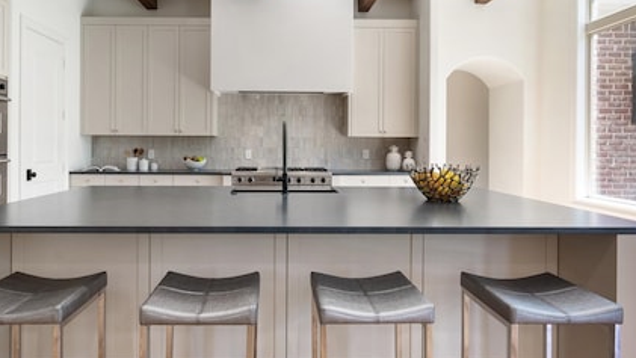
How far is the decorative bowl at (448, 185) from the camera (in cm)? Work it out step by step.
Edge pixels: (409, 175), (478, 175)
Physical span ≈ 34.0 cm
Apparent span = 478 - 409 = 69 px
Focal length ≈ 430 px
Depth = focal length · physical span / apparent span = 430 · 34.0 / 69 = 211.9 cm
